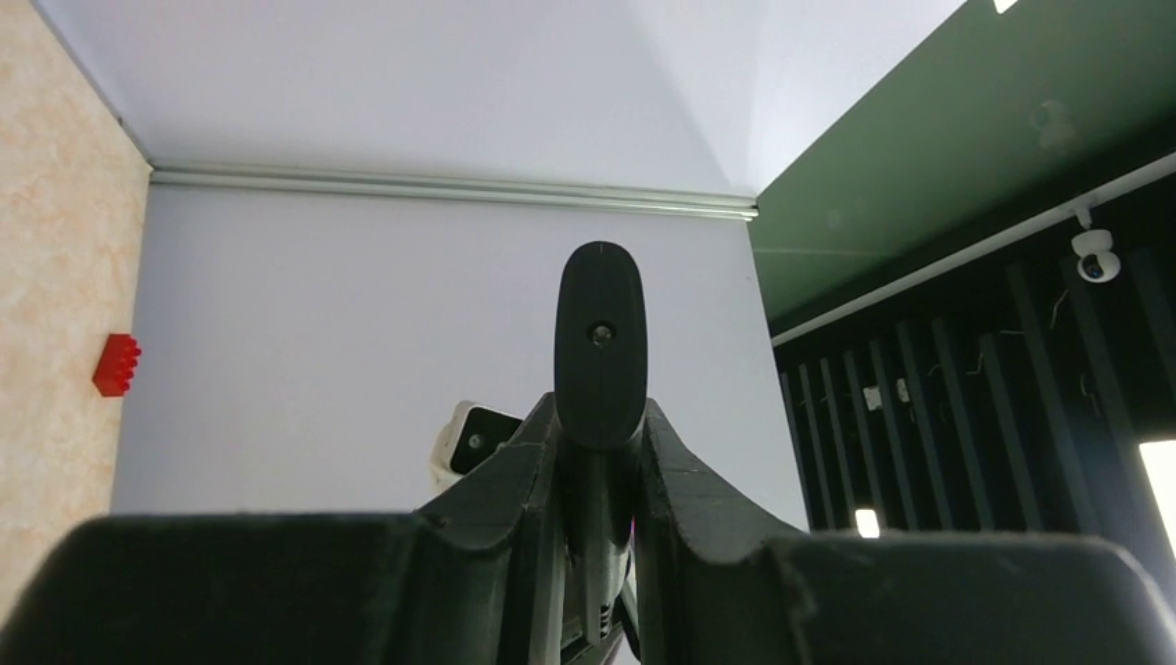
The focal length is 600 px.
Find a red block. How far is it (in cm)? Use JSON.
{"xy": [119, 353], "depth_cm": 64.7}
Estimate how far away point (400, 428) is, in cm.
83.1
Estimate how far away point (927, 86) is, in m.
1.552
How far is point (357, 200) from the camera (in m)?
0.906
